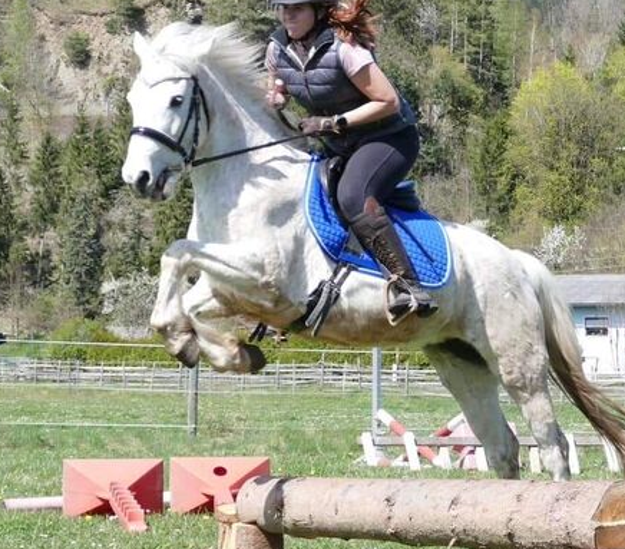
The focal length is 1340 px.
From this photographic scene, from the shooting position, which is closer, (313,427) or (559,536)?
(559,536)

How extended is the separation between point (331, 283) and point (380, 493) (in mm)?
1324

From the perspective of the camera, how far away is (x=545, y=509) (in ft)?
20.2

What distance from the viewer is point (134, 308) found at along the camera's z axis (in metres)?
64.9

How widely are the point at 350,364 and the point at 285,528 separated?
35.5 metres

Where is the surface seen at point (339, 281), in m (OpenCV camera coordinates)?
(0.15, 0.04, 7.53)

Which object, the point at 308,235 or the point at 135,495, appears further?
the point at 135,495

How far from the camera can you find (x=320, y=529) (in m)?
6.88

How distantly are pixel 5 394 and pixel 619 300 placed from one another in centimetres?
3584

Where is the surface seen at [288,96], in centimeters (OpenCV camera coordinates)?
(-14, -105, 791)

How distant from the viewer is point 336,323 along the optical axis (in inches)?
299

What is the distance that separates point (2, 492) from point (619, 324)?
184 ft

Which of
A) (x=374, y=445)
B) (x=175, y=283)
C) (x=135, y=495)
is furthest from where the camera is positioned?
(x=374, y=445)

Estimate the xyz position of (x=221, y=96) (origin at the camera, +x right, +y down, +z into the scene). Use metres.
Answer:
(-0.53, -1.03, 7.77)

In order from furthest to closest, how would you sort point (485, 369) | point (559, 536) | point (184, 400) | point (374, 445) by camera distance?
point (184, 400), point (374, 445), point (485, 369), point (559, 536)

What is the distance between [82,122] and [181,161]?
73.5 m

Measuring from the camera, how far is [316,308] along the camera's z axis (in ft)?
24.5

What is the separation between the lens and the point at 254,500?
23.3 feet

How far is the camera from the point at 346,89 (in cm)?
774

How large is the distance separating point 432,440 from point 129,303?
170 ft

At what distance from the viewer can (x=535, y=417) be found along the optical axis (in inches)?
329

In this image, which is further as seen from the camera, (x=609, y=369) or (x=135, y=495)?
(x=609, y=369)

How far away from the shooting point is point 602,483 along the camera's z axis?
614 centimetres
